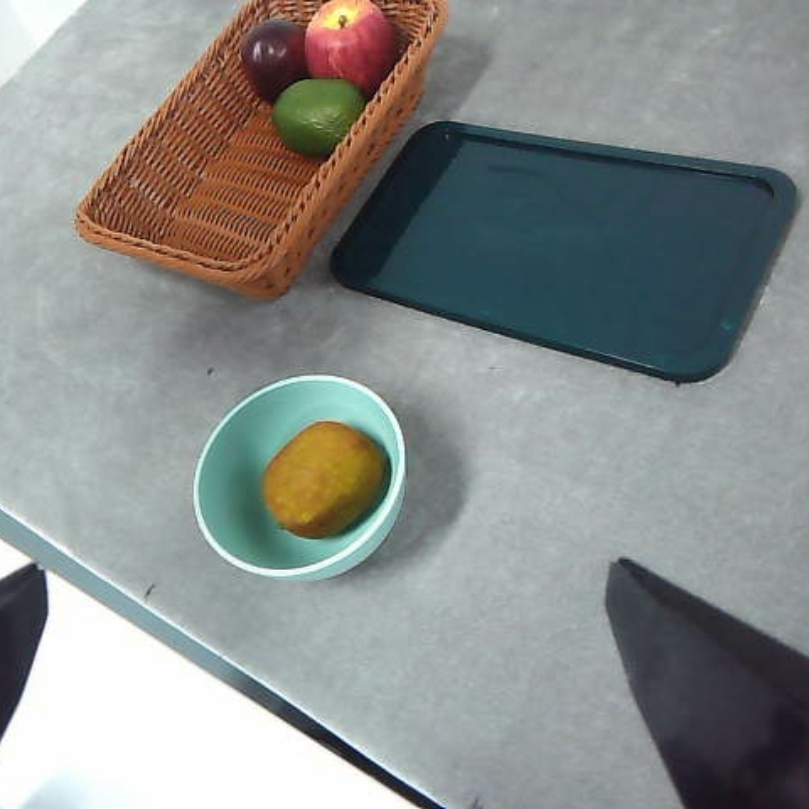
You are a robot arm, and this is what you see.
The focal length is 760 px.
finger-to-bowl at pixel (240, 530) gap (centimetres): 31
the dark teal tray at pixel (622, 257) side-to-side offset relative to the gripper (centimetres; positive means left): -18
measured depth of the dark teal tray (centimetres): 48
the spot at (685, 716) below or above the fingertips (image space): below
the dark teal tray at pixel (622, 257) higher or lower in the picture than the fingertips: higher
